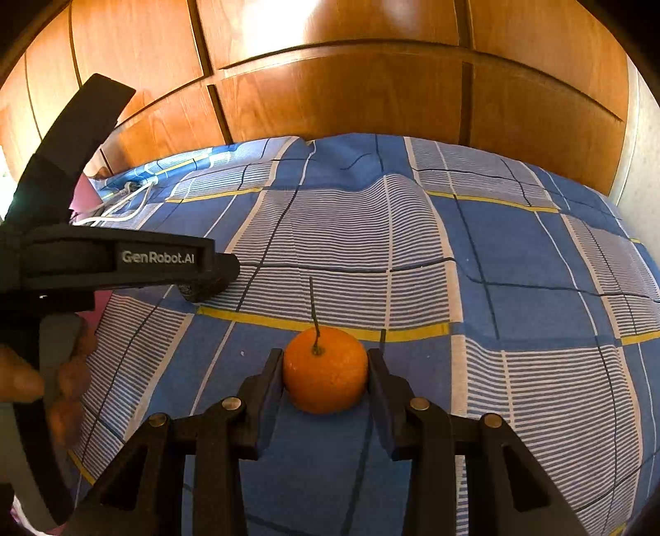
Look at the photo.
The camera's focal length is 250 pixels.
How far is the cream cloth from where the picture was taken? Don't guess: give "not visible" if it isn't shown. not visible
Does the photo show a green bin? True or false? false
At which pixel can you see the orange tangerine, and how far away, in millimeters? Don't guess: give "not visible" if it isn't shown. (x=325, y=369), 96 mm
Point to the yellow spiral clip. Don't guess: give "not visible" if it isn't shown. not visible
